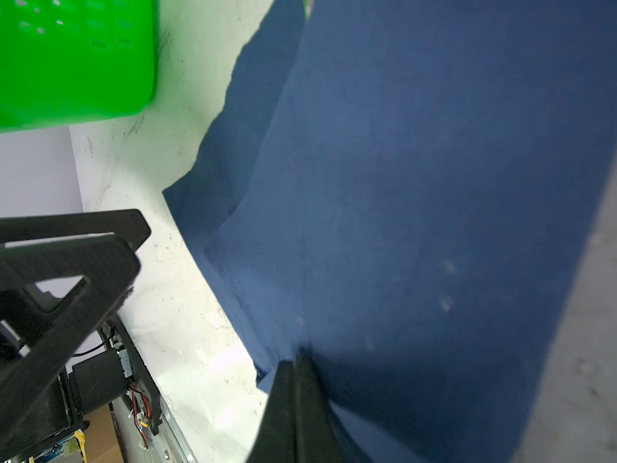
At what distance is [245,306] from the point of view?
0.390 feet

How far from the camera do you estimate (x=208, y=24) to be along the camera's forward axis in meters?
0.11

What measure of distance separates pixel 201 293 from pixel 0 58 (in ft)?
0.45

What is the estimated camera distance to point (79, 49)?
4.53 inches

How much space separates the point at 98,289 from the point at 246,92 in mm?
81

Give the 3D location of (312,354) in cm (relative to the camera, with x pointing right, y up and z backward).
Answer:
(0.1, -4.0, -9.1)

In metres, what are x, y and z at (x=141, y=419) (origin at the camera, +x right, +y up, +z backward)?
(-0.215, -0.226, -0.326)

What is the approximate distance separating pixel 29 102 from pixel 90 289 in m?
0.10

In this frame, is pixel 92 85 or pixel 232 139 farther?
pixel 92 85

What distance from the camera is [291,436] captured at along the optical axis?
6.3 centimetres

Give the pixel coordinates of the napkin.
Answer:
(427,201)

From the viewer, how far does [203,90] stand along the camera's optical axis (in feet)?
0.40

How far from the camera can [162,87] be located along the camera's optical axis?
15.2cm

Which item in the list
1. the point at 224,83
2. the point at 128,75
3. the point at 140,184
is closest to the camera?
the point at 224,83

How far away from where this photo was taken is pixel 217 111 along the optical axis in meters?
0.12

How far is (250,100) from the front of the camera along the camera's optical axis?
93 mm

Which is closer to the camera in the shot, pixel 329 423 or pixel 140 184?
pixel 329 423

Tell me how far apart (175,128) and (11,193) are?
53.1 centimetres
